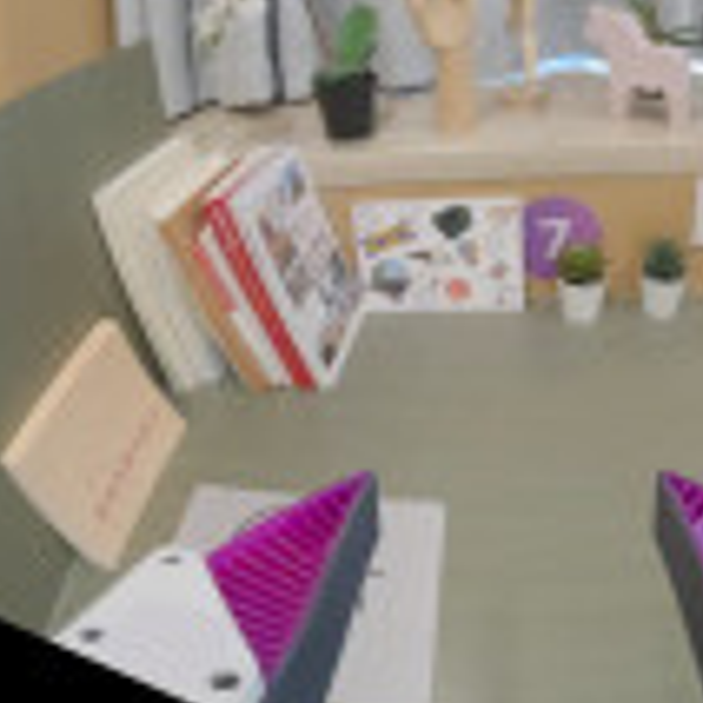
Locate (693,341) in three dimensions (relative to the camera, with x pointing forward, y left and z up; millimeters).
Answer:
(602, -398, 2)

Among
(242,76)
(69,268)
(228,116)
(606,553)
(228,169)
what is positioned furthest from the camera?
(228,116)

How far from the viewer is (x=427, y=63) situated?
0.865m

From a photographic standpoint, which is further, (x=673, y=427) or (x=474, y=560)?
(x=673, y=427)

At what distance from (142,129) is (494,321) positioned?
1.648 ft

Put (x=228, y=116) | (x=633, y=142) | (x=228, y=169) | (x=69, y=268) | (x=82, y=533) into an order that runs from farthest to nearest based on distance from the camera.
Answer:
(x=228, y=116) > (x=228, y=169) > (x=633, y=142) > (x=69, y=268) > (x=82, y=533)

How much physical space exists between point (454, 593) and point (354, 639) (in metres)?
0.091

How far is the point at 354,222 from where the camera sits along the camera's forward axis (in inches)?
28.60

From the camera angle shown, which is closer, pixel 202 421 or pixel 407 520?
pixel 407 520

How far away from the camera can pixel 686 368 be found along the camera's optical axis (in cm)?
57.0

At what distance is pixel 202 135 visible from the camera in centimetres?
91.1

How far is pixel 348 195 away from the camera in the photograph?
712mm

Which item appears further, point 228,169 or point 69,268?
point 228,169

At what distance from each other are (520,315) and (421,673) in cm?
46.9

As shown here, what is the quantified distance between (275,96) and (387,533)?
764 millimetres

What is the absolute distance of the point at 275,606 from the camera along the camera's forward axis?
0.107 m

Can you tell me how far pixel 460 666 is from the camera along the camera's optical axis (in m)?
0.389

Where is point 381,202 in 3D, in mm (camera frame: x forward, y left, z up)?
(704, -34, 183)

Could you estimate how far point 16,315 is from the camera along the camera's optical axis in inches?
18.65

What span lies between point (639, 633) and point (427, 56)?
34.06 inches

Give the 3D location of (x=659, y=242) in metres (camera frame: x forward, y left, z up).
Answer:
(0.615, -0.365, 0.126)

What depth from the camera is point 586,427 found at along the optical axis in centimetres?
54.6

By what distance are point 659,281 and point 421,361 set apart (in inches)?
11.97
